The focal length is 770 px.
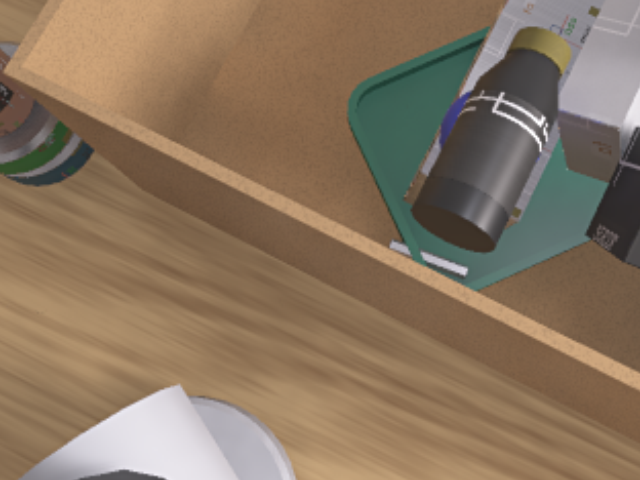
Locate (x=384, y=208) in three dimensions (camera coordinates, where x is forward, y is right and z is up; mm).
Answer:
(546, 46, 23)

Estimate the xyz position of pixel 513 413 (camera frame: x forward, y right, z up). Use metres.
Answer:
(0.519, 0.130, -0.116)

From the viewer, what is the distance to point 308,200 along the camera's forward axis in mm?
550

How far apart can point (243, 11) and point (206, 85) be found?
0.060 m

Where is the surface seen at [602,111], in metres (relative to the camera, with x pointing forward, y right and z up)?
(0.413, 0.153, 0.069)

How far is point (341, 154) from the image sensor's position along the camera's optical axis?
55.5cm

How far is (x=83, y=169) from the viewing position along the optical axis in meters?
0.568

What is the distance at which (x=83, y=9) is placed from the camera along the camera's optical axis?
1.209 ft

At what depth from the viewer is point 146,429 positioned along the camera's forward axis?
1.299 ft

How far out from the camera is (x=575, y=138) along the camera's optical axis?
0.449m

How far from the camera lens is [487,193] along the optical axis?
34.2 cm

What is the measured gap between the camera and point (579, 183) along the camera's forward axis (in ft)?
1.763

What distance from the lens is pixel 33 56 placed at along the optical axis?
351 mm
